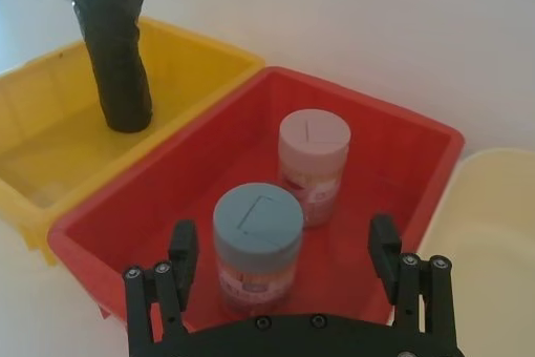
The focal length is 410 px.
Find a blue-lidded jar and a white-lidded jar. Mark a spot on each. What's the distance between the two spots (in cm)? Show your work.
Blue-lidded jar: at (258, 245), depth ≈ 21.1 cm
White-lidded jar: at (314, 162), depth ≈ 27.4 cm
Gap across the image ≈ 5.2 cm
Depth gap = 27.4 - 21.1 = 6.3 cm
Total distance = √(gap across the image² + depth gap²) = √(5.2² + 6.3²) = 8.2 cm
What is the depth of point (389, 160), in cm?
34.7
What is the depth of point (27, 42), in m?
0.543
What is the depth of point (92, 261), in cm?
21.5
